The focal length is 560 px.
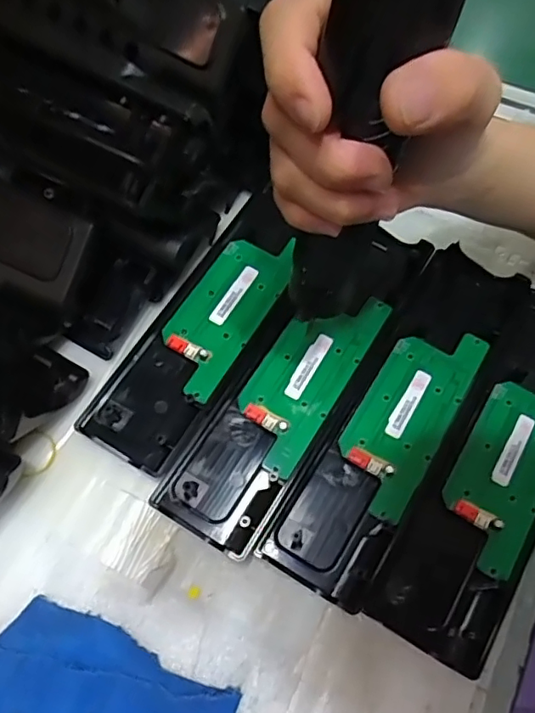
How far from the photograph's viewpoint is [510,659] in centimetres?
29.9

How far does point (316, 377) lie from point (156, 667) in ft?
0.626

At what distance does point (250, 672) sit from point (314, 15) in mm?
307

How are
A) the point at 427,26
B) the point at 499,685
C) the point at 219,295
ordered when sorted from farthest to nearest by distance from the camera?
the point at 219,295, the point at 499,685, the point at 427,26

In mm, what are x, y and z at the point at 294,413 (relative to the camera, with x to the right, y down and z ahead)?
(17, 37, 350)

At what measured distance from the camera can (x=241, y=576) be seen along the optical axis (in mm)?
323

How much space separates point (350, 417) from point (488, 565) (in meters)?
0.118

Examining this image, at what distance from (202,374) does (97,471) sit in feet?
0.292

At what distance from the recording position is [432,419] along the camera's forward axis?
0.346 metres

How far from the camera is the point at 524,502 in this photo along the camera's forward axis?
1.056 feet

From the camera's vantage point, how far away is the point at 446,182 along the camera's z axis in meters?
0.244

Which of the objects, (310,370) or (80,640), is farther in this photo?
(310,370)

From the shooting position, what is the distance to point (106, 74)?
0.366m

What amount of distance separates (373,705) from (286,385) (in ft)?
0.621

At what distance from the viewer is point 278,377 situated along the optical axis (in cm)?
36.0

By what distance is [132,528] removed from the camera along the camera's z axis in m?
0.335

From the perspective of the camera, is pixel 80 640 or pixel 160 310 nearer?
pixel 80 640

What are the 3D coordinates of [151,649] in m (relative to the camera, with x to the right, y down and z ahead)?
(-0.064, 0.164, 0.306)

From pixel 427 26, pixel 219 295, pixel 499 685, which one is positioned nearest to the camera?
pixel 427 26

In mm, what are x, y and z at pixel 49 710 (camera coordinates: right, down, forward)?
(-114, 187, 290)

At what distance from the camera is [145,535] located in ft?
1.094

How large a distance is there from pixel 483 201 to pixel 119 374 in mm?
249
